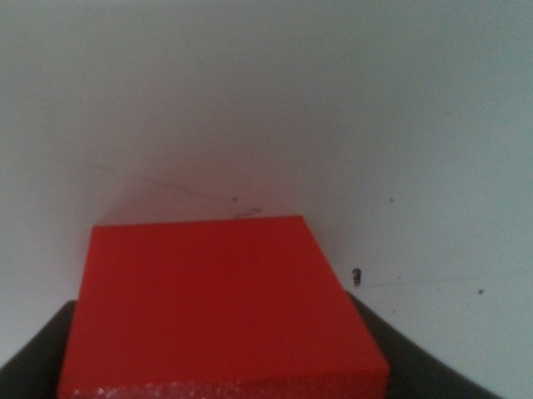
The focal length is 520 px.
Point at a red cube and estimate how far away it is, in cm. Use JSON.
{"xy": [218, 328], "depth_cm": 8.8}
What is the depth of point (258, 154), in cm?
11.1
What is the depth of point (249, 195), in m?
0.12
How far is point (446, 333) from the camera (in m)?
0.14
